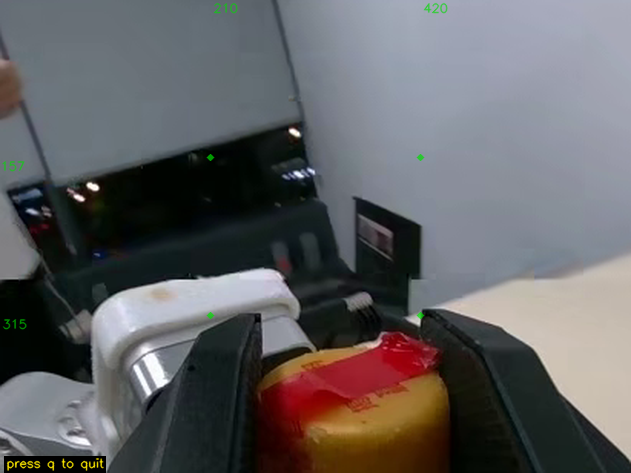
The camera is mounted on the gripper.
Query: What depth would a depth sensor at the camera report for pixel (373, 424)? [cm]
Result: 7.7 cm.
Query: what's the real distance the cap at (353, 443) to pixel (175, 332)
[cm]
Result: 5.9 cm.
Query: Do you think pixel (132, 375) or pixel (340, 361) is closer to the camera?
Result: Pixel (340, 361).
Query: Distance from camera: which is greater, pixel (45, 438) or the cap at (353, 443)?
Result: Pixel (45, 438).
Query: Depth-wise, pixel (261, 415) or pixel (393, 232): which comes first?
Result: Pixel (261, 415).
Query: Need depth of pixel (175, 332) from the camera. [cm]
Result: 12.4 cm.
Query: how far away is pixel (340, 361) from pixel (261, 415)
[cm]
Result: 1.4 cm.
